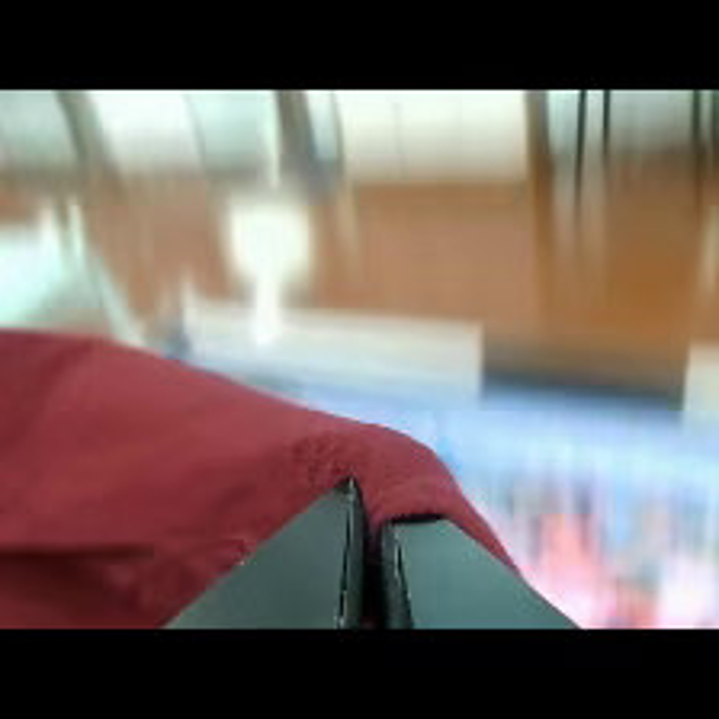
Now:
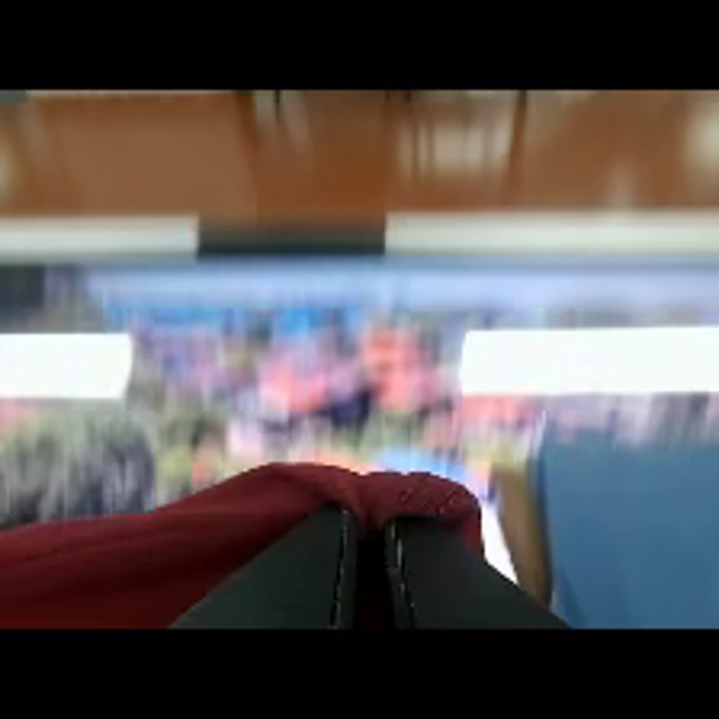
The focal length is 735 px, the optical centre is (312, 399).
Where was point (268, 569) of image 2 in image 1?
on the gripper
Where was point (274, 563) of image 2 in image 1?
on the gripper
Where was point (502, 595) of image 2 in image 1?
on the gripper
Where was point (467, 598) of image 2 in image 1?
on the gripper
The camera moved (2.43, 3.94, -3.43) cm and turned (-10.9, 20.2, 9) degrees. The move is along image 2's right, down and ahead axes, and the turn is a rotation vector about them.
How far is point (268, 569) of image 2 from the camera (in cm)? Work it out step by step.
In image 1: it moves with the camera, so can't triangulate
Estimated depth ~ 12.6 cm
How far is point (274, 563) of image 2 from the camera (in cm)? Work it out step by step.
In image 1: it moves with the camera, so can't triangulate
Estimated depth ~ 12.4 cm
